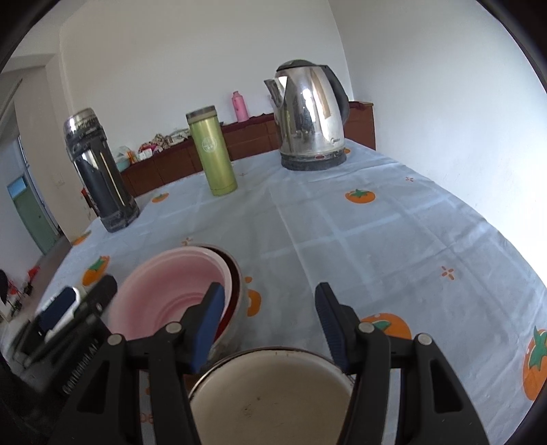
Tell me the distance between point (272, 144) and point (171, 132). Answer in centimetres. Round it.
122 cm.

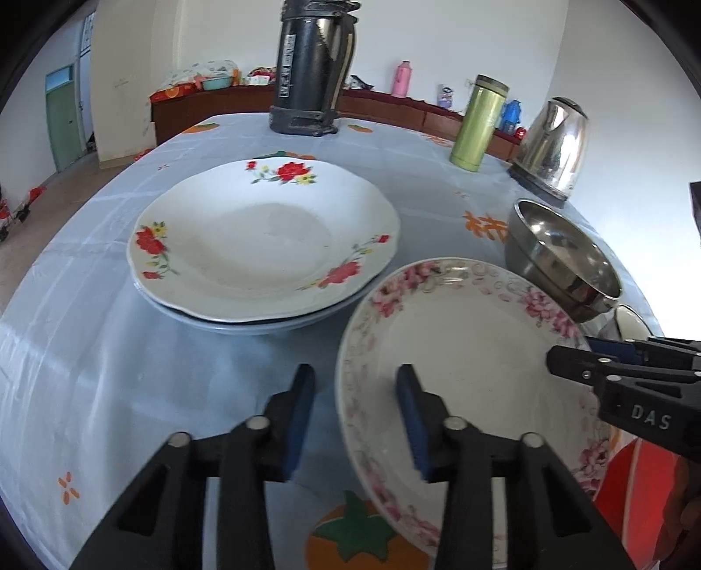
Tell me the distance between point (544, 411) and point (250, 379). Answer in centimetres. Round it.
17 cm.

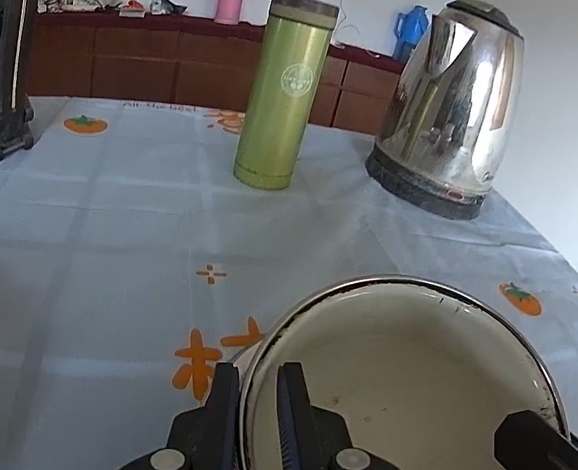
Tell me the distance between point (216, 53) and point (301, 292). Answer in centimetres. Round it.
188 cm.

